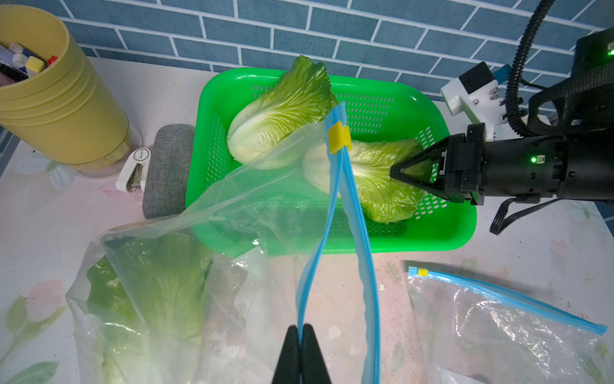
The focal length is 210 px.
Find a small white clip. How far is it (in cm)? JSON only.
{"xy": [133, 175], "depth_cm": 32.3}
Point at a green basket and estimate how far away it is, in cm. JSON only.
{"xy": [391, 112], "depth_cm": 37.0}
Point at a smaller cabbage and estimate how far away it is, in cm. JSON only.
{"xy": [389, 197], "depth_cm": 29.3}
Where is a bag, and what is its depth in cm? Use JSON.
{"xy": [493, 336], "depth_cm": 33.5}
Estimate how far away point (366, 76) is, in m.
0.46
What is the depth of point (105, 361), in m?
0.23
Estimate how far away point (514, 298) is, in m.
0.32
